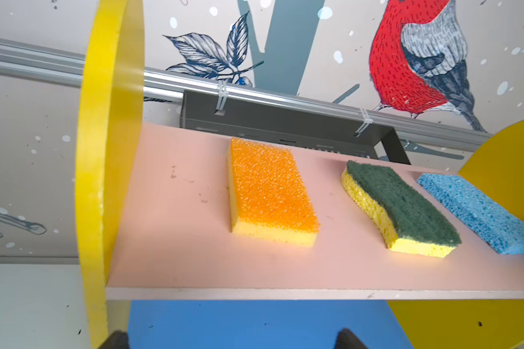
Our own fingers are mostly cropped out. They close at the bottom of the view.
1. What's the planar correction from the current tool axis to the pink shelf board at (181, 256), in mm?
31 mm to the left, then 36 mm down
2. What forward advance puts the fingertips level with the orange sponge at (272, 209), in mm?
123 mm
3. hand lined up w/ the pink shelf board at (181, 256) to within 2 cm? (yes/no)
no
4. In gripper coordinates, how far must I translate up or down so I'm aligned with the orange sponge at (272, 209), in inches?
1.0 in down
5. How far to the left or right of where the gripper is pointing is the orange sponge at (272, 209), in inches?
1.4 in to the right
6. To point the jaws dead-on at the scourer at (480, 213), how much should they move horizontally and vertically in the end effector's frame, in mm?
294 mm to the right, then 78 mm down
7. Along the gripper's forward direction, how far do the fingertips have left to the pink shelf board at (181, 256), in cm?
8.6 cm
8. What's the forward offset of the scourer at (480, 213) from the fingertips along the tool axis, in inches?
7.9 in
